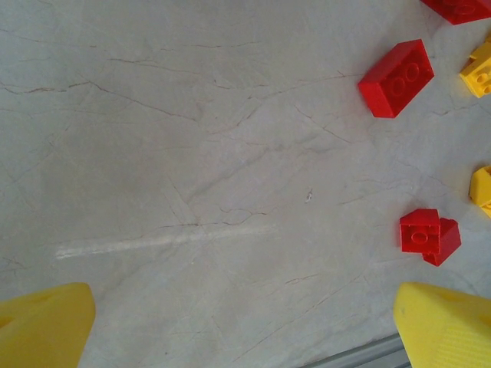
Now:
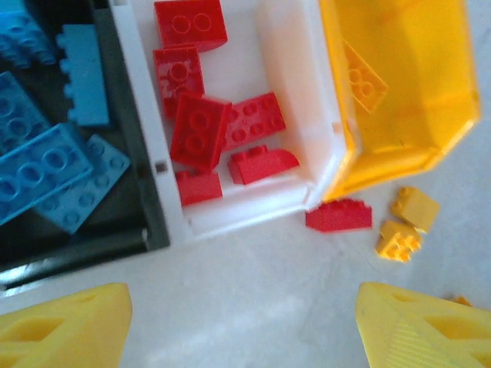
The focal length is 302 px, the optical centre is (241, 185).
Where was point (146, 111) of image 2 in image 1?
out of view
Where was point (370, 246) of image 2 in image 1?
[457, 67]
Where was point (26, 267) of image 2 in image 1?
out of view
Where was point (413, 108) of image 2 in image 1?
out of view
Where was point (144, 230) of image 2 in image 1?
out of view
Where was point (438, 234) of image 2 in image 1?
out of view
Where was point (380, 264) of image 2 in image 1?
[456, 94]
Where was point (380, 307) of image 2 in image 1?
on the gripper
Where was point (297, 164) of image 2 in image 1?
out of view
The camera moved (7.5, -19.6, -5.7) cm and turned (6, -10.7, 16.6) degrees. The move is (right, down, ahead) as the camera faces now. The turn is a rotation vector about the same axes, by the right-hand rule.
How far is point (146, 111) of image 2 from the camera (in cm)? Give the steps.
Match in image 1: out of view, so can't triangulate
Depth ≈ 15.8 cm
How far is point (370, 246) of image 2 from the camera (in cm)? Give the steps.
Match in image 1: (457, 67)
Lens distortion: small
With the camera's turn undone = (457, 67) rotated by (-6, 10.7, -16.6) degrees = (495, 17)
Parallax in y = 17 - 246 = -229 px
Pixels from centre = 17 - 185 = -168 px
Depth = (focal length × move down - pixels from centre × move ahead) / parallax = (302 × (-19.6) - (-168) × (-5.7)) / (-229) = (-5919.2 - 957.6) / (-229) = -6876.8 / (-229) = 30.0 cm
